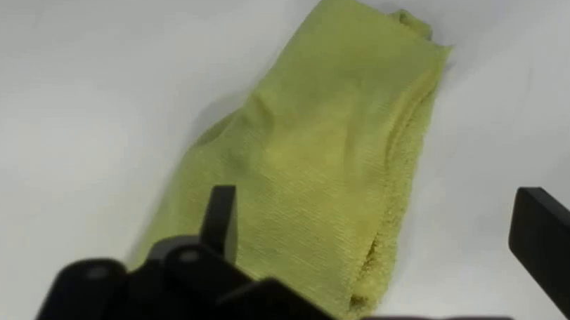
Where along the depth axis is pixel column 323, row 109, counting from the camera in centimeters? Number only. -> 26.4
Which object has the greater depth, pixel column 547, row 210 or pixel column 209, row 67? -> pixel column 209, row 67
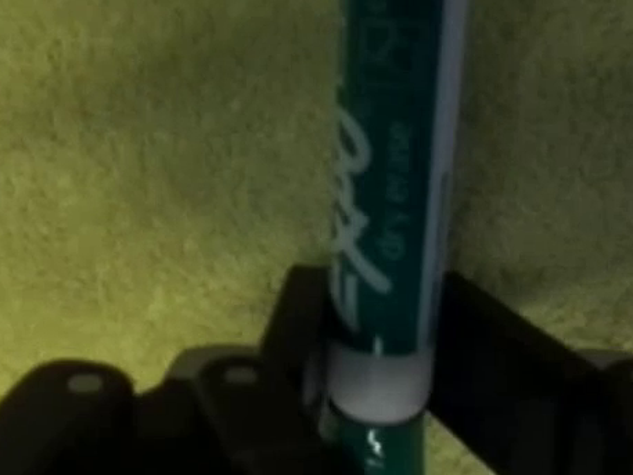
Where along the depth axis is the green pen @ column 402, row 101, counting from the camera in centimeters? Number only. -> 13.8
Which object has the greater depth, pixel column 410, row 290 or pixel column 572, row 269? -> pixel column 572, row 269
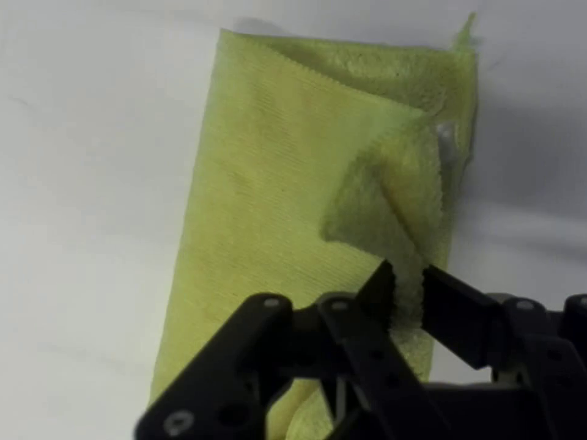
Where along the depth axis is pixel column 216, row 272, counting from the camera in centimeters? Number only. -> 22.2
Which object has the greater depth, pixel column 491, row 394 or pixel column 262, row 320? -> pixel column 262, row 320
